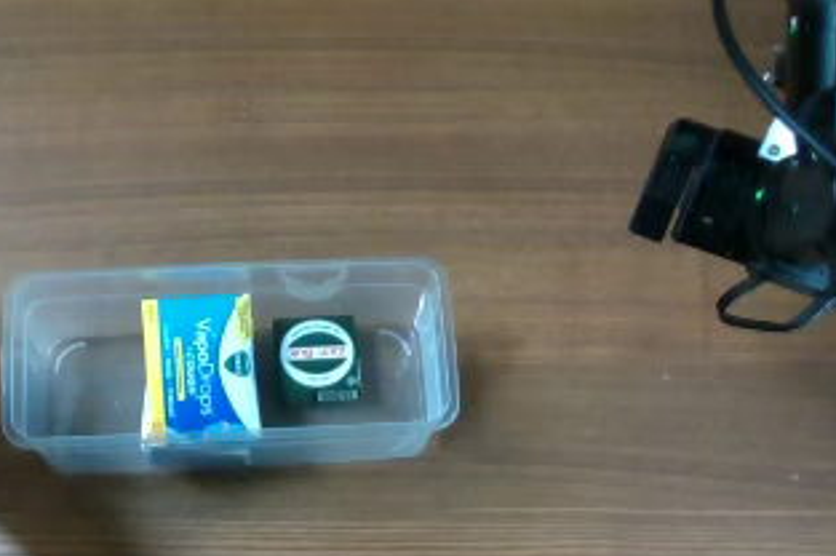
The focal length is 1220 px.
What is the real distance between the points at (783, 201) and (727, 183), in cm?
8.0
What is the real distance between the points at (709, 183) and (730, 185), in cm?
1.2
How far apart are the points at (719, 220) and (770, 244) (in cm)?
5.1
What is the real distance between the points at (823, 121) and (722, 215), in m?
0.109
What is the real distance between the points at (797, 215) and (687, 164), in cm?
16.3
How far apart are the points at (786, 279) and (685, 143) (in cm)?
9.6
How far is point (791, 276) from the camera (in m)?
0.680
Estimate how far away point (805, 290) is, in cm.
68.7
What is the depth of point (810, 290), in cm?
68.5
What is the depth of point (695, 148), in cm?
69.3
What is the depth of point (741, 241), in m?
0.673
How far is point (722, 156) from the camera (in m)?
0.673
